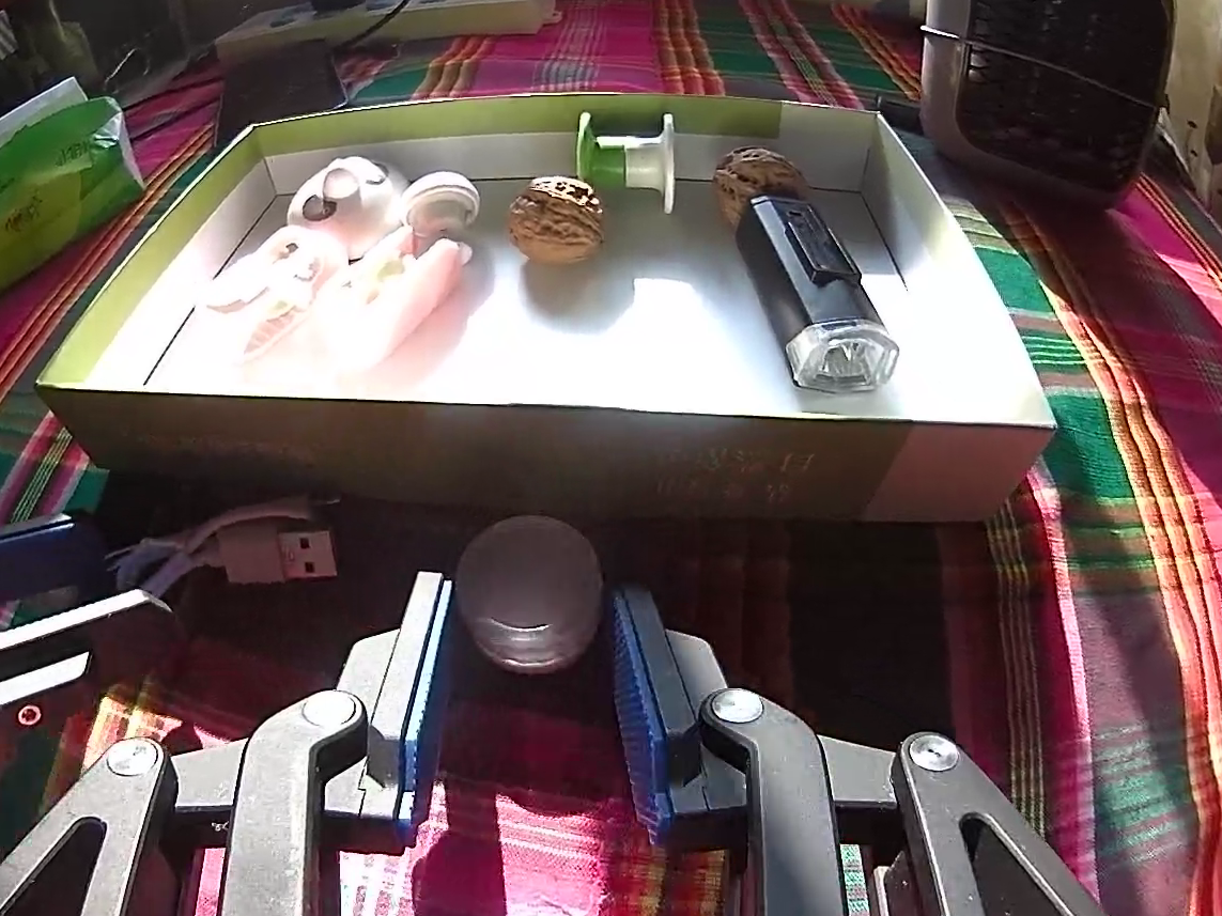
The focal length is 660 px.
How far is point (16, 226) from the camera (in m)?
0.241
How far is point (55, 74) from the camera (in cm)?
38.9
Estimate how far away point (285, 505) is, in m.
0.141
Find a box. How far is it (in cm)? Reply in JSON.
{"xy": [528, 454], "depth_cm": 12.7}
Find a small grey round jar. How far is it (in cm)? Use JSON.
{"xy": [530, 608], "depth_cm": 11.3}
